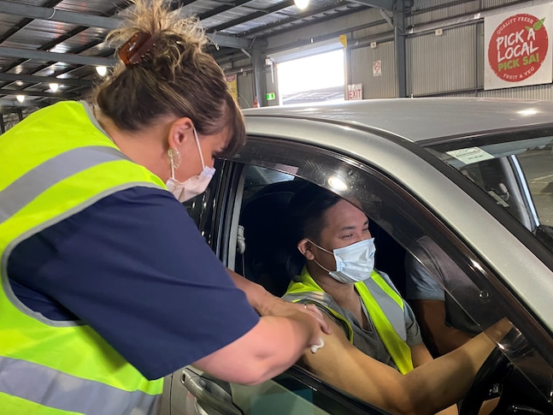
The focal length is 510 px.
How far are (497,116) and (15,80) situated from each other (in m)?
18.4

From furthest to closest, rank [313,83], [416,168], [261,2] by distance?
[313,83] > [261,2] > [416,168]

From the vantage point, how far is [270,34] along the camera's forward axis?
13.3m

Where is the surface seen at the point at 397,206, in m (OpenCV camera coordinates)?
(0.24, 0.00, 0.99)

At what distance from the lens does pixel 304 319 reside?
1.06 meters

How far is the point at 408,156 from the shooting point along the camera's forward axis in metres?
1.03

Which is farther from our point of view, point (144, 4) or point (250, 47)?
point (250, 47)

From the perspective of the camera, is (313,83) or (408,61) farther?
(313,83)

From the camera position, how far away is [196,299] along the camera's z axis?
781mm

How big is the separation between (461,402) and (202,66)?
973 millimetres

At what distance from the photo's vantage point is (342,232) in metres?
1.60

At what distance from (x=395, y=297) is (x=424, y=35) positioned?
9389mm

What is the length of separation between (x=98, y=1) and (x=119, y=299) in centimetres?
1014

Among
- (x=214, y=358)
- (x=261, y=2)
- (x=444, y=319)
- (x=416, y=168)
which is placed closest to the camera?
(x=214, y=358)

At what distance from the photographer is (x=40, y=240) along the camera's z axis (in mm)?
774

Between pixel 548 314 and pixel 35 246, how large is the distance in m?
0.79

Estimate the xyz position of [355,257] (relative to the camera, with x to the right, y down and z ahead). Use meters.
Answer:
(0.25, 0.15, 1.59)

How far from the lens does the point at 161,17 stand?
3.79ft

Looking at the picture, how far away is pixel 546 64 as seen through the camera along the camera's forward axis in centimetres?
832

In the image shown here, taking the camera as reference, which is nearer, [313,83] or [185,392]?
[185,392]

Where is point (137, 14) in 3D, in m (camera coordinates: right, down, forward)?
(-0.31, -0.43, 1.17)

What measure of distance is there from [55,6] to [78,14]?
42 cm

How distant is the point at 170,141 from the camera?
41.0 inches
